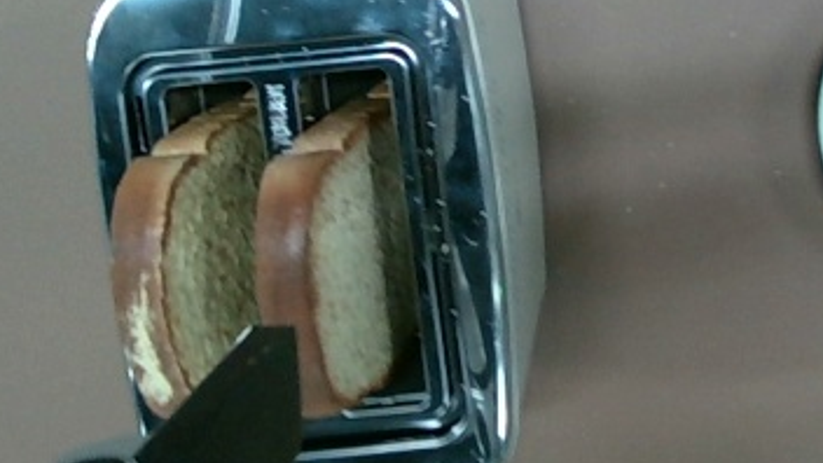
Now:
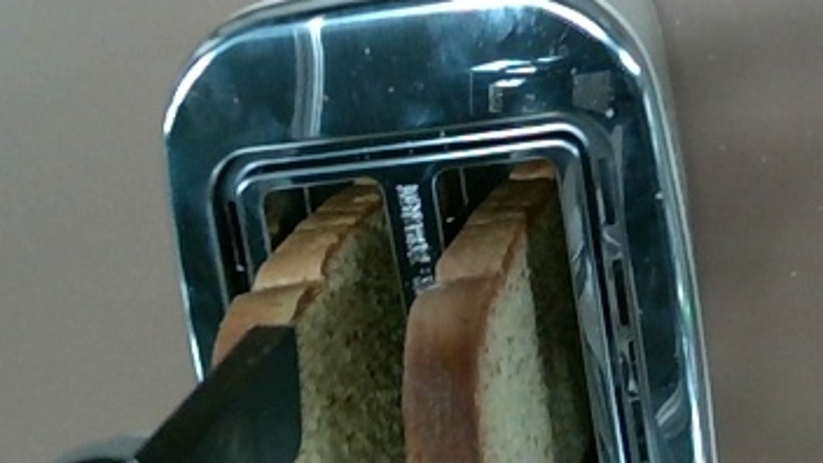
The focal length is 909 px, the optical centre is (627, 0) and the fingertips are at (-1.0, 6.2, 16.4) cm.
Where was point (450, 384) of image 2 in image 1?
[290, 219]
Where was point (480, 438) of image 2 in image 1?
[312, 260]
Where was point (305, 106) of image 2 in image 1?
[198, 22]
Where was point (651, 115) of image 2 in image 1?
[462, 39]
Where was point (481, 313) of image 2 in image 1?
[319, 172]
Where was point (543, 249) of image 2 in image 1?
[386, 147]
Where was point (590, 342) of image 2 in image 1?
[412, 213]
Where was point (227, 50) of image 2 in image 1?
out of view
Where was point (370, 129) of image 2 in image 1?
[247, 41]
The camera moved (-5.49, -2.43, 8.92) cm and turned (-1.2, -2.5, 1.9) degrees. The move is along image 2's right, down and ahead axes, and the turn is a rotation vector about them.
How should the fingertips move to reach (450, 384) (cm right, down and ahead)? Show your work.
Match in image 1: (290, 219)
Lens distortion: small
Corrected for the turn = (290, 219) rotated by (1.2, 2.5, -1.9) degrees = (343, 206)
Shift in y = 206 − 384 = -178 px
Pixels from centre = 206 − 0 = 206 px
Depth = (focal length × move down − pixels from centre × move ahead) ÷ shift = (909 × (-2.43) − 206 × 8.92) ÷ (-178) = (-2208.87 − 1837.52) ÷ (-178) = -4046.39 ÷ (-178) = 22.7 cm
Right of the camera = (x − centre x) × depth ÷ focal length = (450 − 627) × 22.7 ÷ 909 = -4.4 cm
Down from the camera = (y − centre y) × depth ÷ focal length = (384 − 0) × 22.7 ÷ 909 = 9.6 cm
From the fingertips = (right, down, depth) − fingertips = (-4.4, 9.6, 22.7) − (-1.0, 6.2, 16.4) = (-3.4, 3.4, 6.3) cm
Between the fingers? no
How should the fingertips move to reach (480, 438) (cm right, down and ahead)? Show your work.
Match in image 1: (312, 260)
Lens distortion: small
Corrected for the turn = (312, 260) rotated by (1.2, 2.5, -1.9) degrees = (366, 246)
Shift in y = 246 − 438 = -192 px
Pixels from centre = 246 − 0 = 246 px
Depth = (focal length × move down − pixels from centre × move ahead) ÷ shift = (909 × (-2.43) − 246 × 8.92) ÷ (-192) = (-2208.87 − 2194.32) ÷ (-192) = -4403.19 ÷ (-192) = 22.9 cm
Right of the camera = (x − centre x) × depth ÷ focal length = (480 − 627) × 22.9 ÷ 909 = -3.7 cm
Down from the camera = (y − centre y) × depth ÷ focal length = (438 − 0) × 22.9 ÷ 909 = 11.0 cm
From the fingertips = (right, down, depth) − fingertips = (-3.7, 11.0, 22.9) − (-1.0, 6.2, 16.4) = (-2.7, 4.8, 6.5) cm
Between the fingers? no
